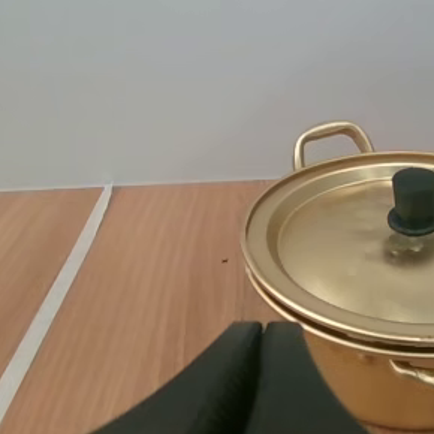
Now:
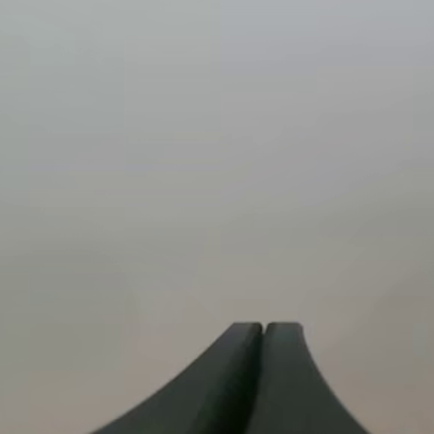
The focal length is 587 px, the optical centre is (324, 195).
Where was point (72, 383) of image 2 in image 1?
[7, 45]
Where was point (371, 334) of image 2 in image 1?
[416, 15]
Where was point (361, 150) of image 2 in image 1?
out of view
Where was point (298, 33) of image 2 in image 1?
out of view
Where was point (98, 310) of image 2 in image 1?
out of view
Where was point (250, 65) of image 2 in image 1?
out of view
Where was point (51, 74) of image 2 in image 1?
out of view
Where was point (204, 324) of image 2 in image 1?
out of view
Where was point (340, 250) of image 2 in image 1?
out of view
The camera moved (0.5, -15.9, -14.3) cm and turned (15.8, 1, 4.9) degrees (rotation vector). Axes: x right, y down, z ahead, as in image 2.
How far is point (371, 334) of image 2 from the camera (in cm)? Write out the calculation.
Same point in image 1: (416, 15)
Lens distortion: small
Without the rotation = (416, 15) rotated by (-15.8, -1, -4.9) degrees = (393, 176)
Parallax in y = 176 - 334 = -158 px
Pixels from centre = 176 - 195 = -19 px
Depth = (focal length * move down - pixels from centre * move ahead) / parallax = (587 * (-15.9) - (-19) * (-14.3)) / (-158) = (-9333.3 - 271.7) / (-158) = -9605 / (-158) = 60.8 cm
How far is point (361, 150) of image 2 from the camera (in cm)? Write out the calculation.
Same point in image 1: out of view, so can't triangulate
Estimated depth ≈ 54.3 cm
